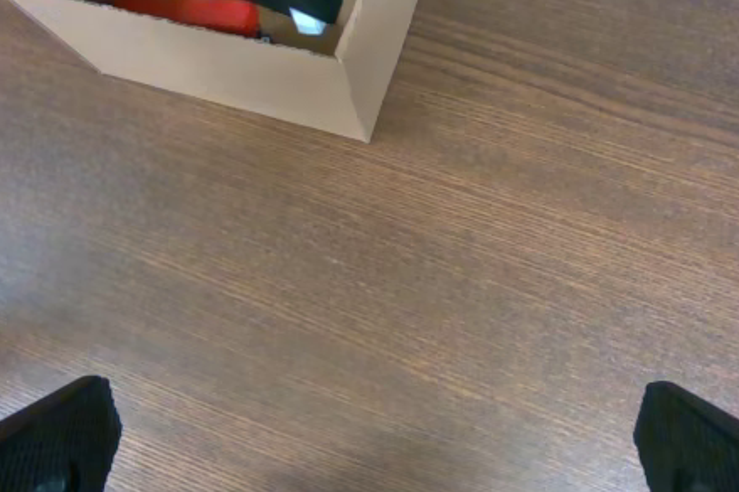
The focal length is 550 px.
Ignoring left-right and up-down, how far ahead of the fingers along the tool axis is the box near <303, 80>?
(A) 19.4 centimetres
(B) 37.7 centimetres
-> A
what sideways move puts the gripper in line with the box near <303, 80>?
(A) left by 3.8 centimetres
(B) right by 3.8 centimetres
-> A
